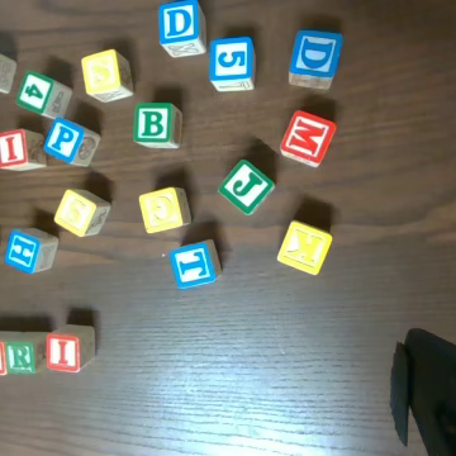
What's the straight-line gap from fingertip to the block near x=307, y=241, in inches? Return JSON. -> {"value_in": 8.4}
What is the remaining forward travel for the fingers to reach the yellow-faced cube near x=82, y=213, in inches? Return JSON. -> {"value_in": 9.4}
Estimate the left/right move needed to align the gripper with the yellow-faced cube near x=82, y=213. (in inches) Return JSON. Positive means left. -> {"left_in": 3.1}
